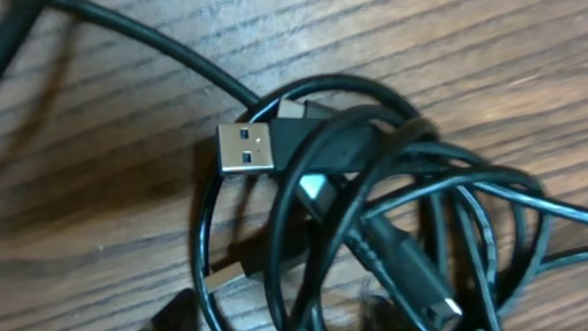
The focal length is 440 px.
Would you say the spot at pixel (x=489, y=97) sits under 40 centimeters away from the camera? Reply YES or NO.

YES

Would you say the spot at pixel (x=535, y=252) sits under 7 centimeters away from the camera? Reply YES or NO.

NO

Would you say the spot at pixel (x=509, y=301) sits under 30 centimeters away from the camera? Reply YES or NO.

YES

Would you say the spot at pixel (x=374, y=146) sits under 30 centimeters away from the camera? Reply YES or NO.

YES

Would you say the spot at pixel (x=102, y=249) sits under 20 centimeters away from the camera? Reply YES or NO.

YES

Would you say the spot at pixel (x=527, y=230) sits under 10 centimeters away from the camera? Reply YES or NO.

NO

